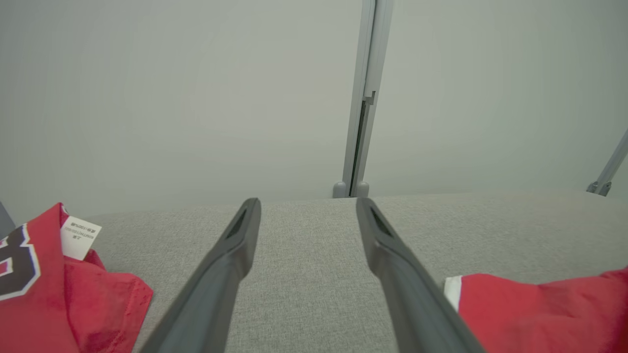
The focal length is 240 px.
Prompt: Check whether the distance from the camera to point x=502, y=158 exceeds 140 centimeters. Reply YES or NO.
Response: NO

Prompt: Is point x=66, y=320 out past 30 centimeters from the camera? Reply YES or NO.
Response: NO

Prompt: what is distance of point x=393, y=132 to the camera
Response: 70.1 centimeters

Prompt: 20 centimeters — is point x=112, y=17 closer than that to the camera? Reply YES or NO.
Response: NO

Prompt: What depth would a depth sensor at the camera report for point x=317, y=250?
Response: 28.3 centimeters

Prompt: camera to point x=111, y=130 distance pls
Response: 57.1 centimeters

